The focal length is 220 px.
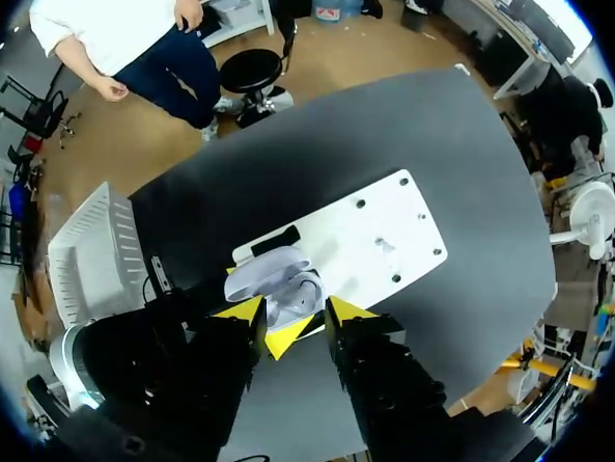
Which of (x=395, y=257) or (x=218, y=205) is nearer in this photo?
(x=395, y=257)

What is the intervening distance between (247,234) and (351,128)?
0.239 metres

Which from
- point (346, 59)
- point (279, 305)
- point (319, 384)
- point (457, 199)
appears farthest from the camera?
point (346, 59)

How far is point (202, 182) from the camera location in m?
0.330

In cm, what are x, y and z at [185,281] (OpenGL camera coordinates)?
(-19.9, -8.5, -31.3)

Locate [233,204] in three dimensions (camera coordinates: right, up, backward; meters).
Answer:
(-0.113, 0.041, -0.324)

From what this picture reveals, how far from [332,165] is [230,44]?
5.936 ft

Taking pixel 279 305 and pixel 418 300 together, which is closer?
pixel 279 305

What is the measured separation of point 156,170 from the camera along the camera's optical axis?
1.139 m

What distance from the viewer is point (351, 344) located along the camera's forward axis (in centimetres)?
7.4

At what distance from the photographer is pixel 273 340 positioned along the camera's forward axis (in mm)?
124

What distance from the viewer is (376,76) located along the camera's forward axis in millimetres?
1157

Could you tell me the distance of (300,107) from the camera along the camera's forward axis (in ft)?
1.115

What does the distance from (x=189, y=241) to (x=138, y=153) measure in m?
1.435

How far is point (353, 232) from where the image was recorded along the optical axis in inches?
12.08

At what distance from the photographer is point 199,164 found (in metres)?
0.333

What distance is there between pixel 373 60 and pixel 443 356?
1.707m

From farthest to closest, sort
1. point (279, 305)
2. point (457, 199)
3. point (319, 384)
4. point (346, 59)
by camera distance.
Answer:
1. point (346, 59)
2. point (457, 199)
3. point (319, 384)
4. point (279, 305)

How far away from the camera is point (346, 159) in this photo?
327 mm

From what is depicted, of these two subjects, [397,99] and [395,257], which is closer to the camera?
[395,257]

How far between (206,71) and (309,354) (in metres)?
1.015

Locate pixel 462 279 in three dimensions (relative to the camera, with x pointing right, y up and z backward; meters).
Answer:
(0.263, -0.086, -0.301)

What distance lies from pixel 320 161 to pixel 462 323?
0.374m
